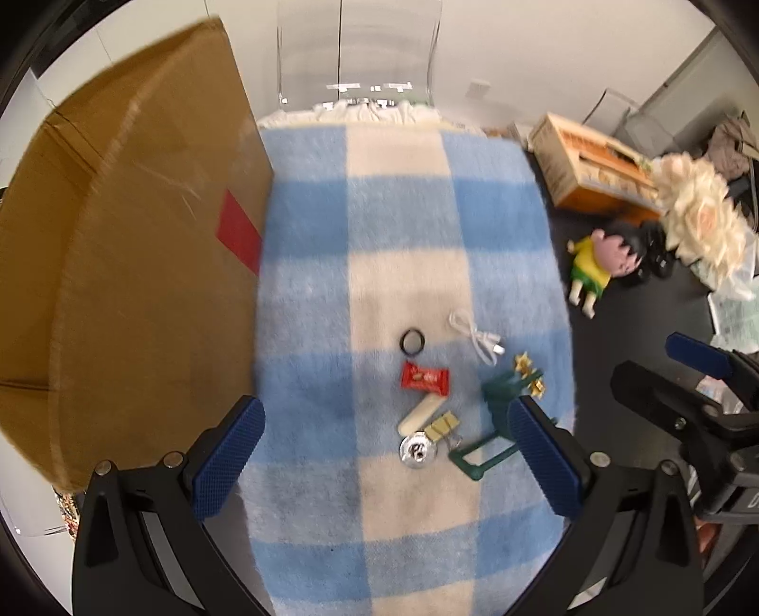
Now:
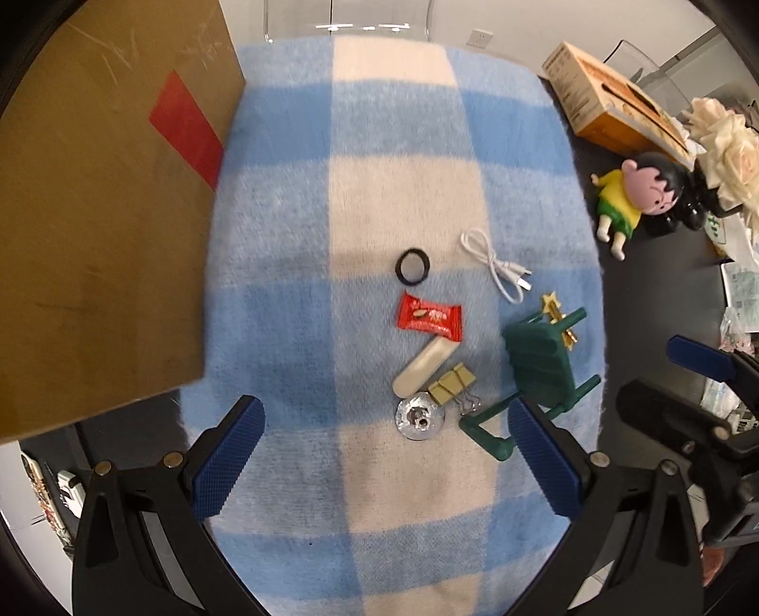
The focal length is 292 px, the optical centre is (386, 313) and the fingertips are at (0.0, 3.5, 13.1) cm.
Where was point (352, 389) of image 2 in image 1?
[367, 431]
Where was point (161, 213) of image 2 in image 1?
[228, 305]
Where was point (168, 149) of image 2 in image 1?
[229, 254]
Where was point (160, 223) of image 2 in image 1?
[227, 313]
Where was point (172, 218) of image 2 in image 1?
[234, 307]
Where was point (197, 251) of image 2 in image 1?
[248, 327]
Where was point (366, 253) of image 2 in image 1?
[378, 332]
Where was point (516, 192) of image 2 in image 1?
[496, 273]
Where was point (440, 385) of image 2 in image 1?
[433, 428]
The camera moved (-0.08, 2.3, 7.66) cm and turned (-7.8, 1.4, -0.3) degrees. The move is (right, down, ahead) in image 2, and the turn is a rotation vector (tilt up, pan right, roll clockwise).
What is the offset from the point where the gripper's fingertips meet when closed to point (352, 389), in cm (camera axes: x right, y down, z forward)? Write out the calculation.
In image 1: (367, 431)
Lens distortion: small
With the camera's turn undone = (367, 431) rotated by (7.8, -1.4, 0.3) degrees = (360, 387)
Shift in x = 360 - 352 = 8 px, too small to triangulate
Depth: about 20.0 cm
Right of the camera: about -2.4 cm
Down from the camera: about 5.4 cm
Offset = (right, down, depth) - fingertips = (-2.4, 5.4, 20.0) - (0.0, 3.5, 13.1) = (-2.4, 1.9, 6.9) cm
Between the fingers? no
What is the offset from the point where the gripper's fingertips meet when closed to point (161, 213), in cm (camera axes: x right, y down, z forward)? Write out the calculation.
In image 1: (228, 305)
Lens distortion: too large to triangulate
Depth: about 12.2 cm
Right of the camera: about -12.7 cm
Down from the camera: about -5.6 cm
Offset = (right, down, depth) - fingertips = (-12.7, -5.6, 12.2) - (0.0, 3.5, 13.1) = (-12.7, -9.1, -0.9) cm
Between the fingers? no
